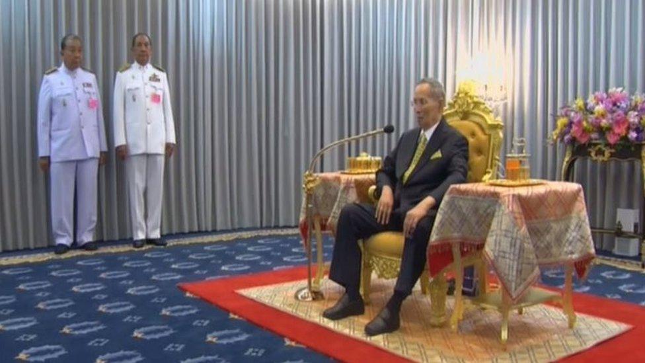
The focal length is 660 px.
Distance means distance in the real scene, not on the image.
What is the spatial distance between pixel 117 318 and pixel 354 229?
48.5 inches

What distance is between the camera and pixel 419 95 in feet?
10.8

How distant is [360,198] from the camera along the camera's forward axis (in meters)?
3.59

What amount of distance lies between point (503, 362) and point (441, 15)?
4.34 meters

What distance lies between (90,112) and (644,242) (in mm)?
4128

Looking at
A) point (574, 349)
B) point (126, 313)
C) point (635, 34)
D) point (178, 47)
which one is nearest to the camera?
point (574, 349)

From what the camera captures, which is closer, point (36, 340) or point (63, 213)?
point (36, 340)

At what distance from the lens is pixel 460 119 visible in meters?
3.58

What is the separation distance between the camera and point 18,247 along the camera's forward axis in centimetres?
513

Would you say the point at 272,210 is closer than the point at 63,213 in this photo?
No

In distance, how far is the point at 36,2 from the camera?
5.15m

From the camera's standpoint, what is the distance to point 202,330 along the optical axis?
3.01 m

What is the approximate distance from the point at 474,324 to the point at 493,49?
3.30 metres

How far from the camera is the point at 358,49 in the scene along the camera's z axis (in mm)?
6734

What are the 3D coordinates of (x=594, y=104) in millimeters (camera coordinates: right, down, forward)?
(1900, -536, 4613)

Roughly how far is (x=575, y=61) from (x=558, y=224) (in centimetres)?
280

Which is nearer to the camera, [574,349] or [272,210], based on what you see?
[574,349]

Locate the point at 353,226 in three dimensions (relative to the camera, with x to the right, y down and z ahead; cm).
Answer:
(15, 22, 324)

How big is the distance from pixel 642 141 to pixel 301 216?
7.70 ft

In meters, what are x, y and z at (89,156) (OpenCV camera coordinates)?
(-1.79, -0.19, 5.07)

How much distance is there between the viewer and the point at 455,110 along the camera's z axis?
362 cm

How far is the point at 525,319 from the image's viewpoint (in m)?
3.18

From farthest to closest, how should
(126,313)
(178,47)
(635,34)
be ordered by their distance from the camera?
1. (178,47)
2. (635,34)
3. (126,313)
